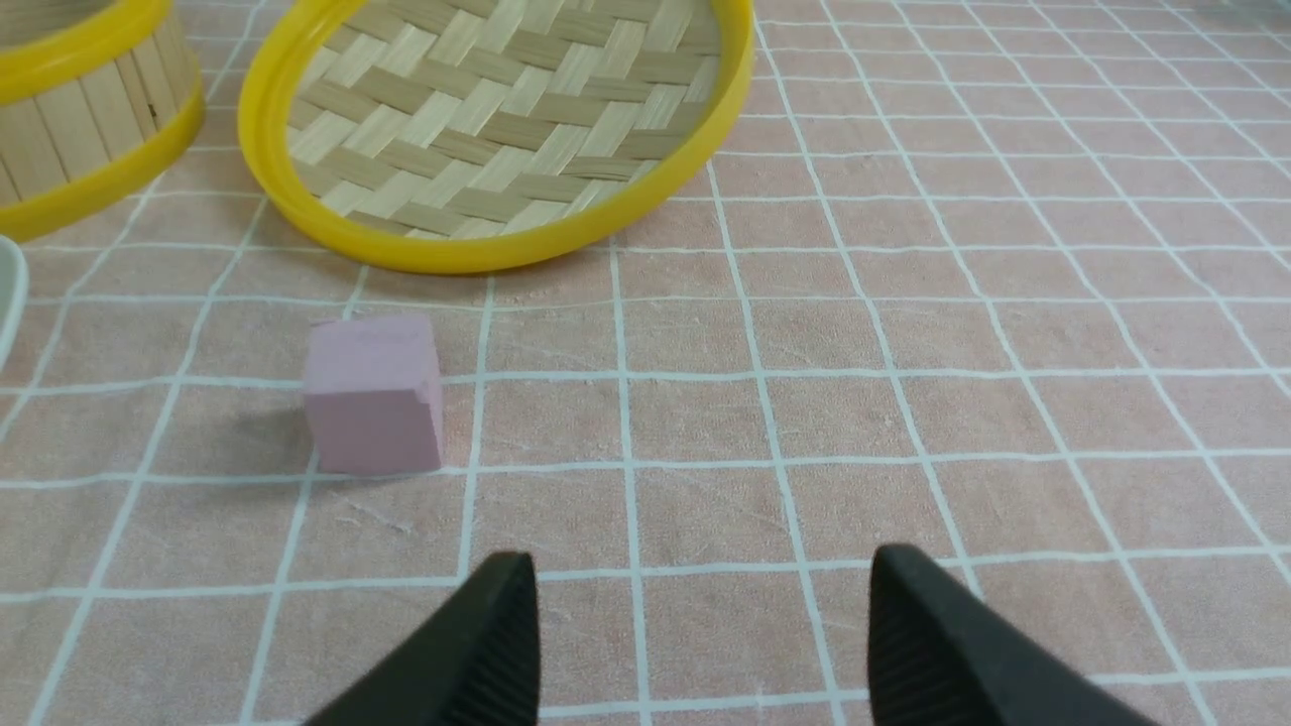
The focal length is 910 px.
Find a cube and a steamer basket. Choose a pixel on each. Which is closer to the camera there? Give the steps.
Cube: pixel (374, 389), depth ~ 25.5 cm
Steamer basket: pixel (472, 129), depth ~ 40.7 cm
Compare the depths: 25.5 < 40.7
Closer to the camera: cube
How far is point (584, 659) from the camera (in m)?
0.234
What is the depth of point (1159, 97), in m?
0.501
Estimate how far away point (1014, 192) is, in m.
0.419
